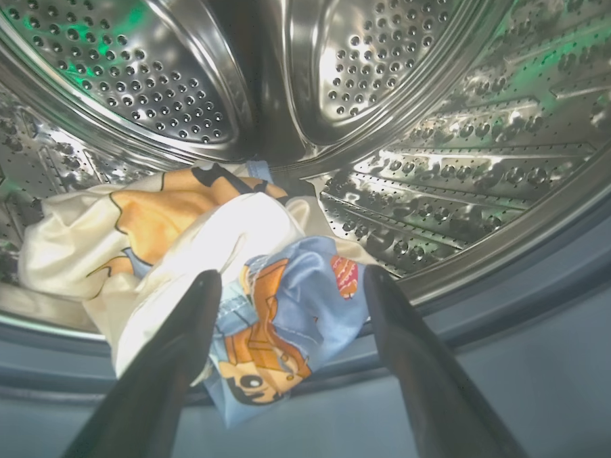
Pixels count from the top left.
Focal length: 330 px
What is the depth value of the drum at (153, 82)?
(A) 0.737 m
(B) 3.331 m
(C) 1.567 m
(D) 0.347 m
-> (D)
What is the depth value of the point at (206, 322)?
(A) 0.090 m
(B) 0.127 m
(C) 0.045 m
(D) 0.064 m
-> (A)
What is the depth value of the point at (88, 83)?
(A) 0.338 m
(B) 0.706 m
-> (A)
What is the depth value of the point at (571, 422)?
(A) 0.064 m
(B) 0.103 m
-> (B)
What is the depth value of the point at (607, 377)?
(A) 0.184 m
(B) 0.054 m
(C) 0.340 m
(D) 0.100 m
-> (D)
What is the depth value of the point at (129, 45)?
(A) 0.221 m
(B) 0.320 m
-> (B)
